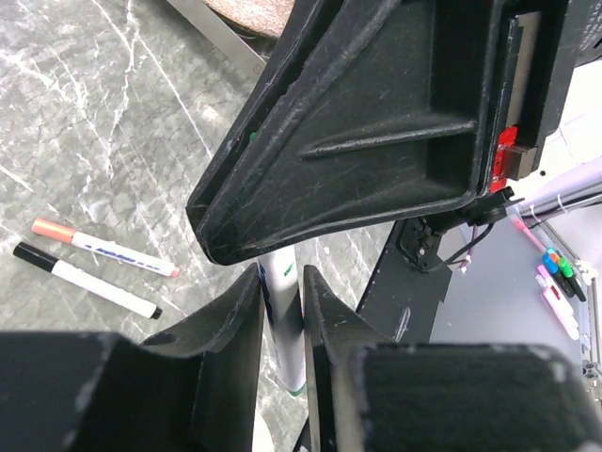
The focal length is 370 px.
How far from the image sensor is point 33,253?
289 millimetres

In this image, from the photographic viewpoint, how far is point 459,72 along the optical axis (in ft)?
0.32

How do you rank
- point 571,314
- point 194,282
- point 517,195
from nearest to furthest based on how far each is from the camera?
point 194,282, point 517,195, point 571,314

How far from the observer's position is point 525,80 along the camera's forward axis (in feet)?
0.32

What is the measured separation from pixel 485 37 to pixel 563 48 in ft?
0.07

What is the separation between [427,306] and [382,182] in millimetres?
459

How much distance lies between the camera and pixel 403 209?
111 millimetres

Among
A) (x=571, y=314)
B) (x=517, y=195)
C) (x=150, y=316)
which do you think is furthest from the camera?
(x=571, y=314)

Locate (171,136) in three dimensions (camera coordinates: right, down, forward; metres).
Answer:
(-0.141, -0.102, 0.405)

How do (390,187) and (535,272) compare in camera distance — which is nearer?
(390,187)

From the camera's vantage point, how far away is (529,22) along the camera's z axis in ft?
0.29

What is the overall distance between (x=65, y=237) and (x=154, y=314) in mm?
98

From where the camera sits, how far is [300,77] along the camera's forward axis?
0.09m

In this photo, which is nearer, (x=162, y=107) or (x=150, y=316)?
(x=150, y=316)

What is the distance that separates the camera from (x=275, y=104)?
10.1cm

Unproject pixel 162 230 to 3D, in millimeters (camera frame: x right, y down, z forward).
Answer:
(-135, 2, 361)

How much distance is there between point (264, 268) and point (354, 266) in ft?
1.24

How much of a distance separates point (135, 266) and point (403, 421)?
343 mm

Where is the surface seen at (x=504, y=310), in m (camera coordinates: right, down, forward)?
(0.355, 0.142, 0.632)

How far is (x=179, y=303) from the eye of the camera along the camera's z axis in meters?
0.34

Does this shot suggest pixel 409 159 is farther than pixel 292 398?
No

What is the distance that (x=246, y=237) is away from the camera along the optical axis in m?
0.10

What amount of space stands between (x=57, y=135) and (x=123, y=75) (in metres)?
0.11
